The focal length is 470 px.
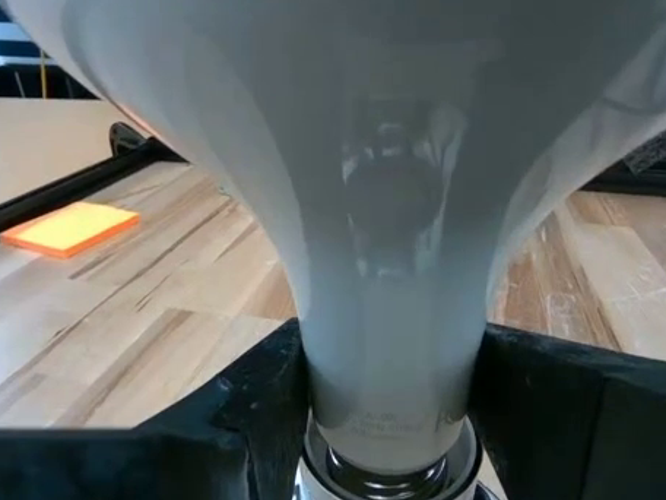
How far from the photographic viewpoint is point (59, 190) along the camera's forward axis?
42.9 cm

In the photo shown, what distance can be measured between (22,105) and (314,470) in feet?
3.58

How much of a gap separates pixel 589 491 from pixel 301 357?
0.05 m

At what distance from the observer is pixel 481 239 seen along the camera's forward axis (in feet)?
0.21

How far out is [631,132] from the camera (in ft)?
0.18

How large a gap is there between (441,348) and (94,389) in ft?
0.66

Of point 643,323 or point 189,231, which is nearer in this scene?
point 643,323

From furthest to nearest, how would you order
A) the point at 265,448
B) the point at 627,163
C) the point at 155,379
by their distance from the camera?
the point at 627,163, the point at 155,379, the point at 265,448

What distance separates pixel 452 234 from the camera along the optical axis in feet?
0.20

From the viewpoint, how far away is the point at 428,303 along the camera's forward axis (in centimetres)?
6.9

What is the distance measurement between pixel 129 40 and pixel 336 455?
0.08 m

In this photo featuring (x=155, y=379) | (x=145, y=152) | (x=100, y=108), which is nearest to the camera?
(x=155, y=379)

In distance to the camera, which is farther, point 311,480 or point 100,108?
point 100,108

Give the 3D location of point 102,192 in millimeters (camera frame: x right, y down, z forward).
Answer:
(-228, -57, 465)

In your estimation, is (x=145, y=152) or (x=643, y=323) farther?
(x=145, y=152)

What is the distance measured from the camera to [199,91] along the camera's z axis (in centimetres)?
5.1

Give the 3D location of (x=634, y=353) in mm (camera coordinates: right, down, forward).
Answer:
(156, 53, 243)

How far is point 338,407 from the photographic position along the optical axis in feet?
0.28

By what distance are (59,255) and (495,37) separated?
1.211 ft

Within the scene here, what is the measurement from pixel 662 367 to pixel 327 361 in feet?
0.16

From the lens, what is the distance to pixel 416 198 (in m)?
0.06

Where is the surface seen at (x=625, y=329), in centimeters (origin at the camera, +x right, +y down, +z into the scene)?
(16.2, 4.4, 26.1)

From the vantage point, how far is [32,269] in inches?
12.82
